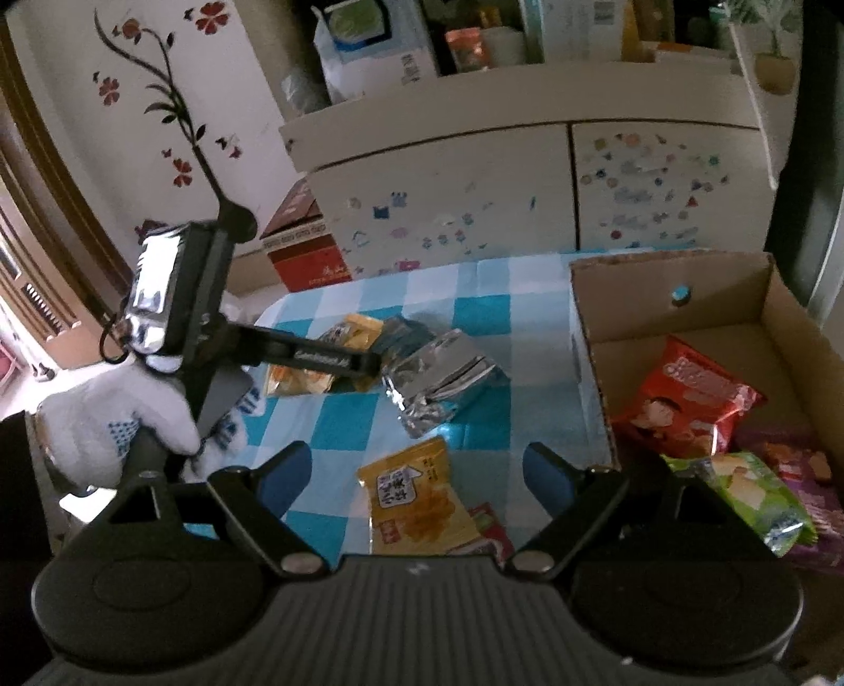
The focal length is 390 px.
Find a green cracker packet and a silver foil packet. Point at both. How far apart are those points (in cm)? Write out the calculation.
Green cracker packet: pixel (742, 479), depth: about 13.6 cm
Silver foil packet: pixel (432, 384), depth: about 28.5 cm
Offset across the image: about 15.4 cm
Depth offset = 28.5 - 13.6 = 14.9 cm
Total distance = sqrt(offset across the image^2 + depth offset^2) = sqrt(15.4^2 + 14.9^2) = 21.4 cm
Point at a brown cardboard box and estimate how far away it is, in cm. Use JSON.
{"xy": [742, 317], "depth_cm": 25.0}
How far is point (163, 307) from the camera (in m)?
0.180
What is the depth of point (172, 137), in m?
0.754
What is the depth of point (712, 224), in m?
0.328
